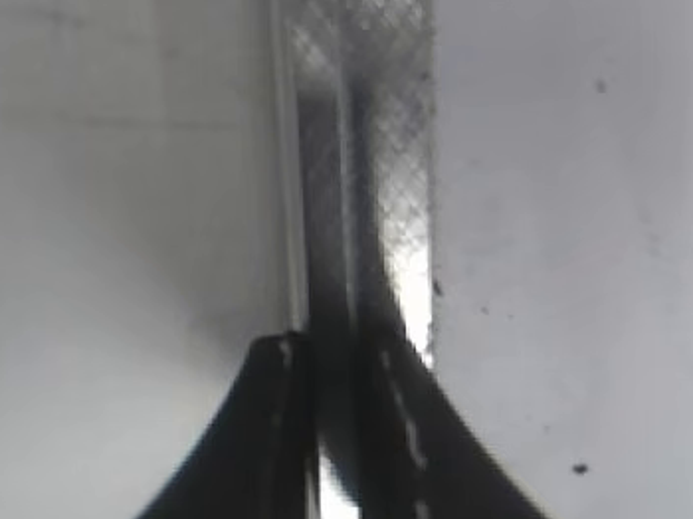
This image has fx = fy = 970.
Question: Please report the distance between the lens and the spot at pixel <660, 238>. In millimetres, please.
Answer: About 133 millimetres.

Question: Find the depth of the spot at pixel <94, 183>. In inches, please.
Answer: About 4.8 inches.

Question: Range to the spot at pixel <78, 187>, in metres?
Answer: About 0.123 metres.

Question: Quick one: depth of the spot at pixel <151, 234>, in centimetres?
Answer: About 12.5 centimetres.

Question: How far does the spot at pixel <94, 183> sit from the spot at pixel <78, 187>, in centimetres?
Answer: About 0.2 centimetres.

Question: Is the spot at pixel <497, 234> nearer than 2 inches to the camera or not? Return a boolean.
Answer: False

